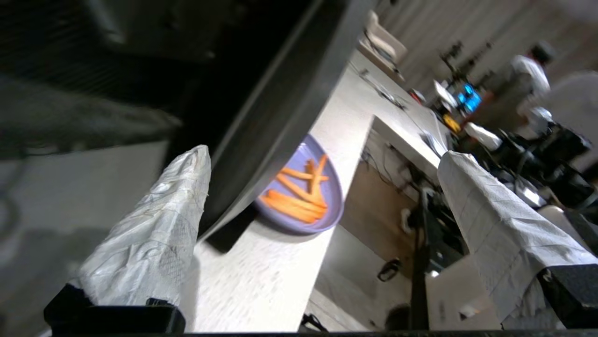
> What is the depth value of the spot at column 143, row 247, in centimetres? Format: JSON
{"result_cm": 7.5}
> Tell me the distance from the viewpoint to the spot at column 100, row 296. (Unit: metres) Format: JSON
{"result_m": 0.065}
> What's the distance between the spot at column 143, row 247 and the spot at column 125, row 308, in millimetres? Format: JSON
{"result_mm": 15}
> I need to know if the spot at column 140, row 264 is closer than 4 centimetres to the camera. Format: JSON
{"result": false}
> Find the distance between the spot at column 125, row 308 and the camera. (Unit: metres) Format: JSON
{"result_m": 0.064}
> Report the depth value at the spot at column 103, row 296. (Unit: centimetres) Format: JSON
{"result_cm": 6.5}
